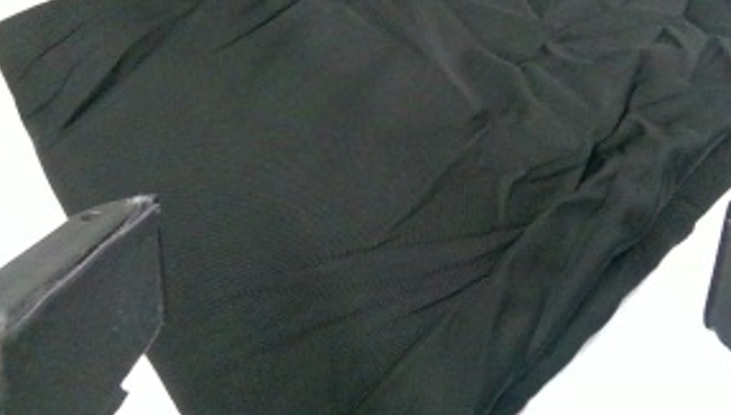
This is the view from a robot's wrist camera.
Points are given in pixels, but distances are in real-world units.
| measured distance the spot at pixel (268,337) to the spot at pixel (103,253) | 8.4 centimeters |
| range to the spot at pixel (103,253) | 7.5 centimeters |
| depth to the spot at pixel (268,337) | 15.3 centimeters |
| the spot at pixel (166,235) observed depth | 17.4 centimeters |
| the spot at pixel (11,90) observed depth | 21.0 centimeters |
